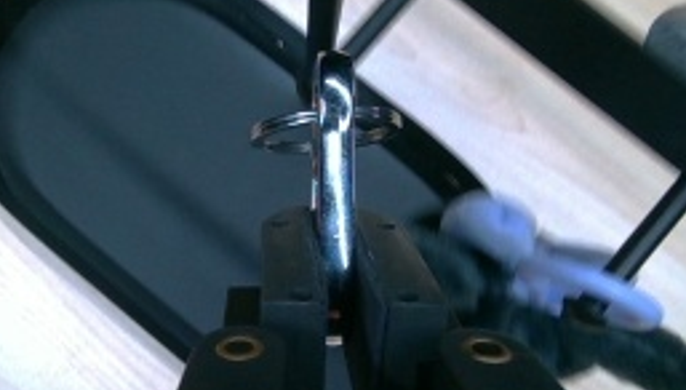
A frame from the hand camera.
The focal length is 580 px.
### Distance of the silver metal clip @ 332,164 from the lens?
9.6 centimeters

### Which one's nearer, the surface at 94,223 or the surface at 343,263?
the surface at 343,263

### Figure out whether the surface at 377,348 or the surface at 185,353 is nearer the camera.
the surface at 377,348

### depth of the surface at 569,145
31.7 centimeters

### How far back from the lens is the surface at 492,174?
31.0 centimeters

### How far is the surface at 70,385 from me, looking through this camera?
27.3 centimeters

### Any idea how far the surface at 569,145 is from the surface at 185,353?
22.4 centimeters

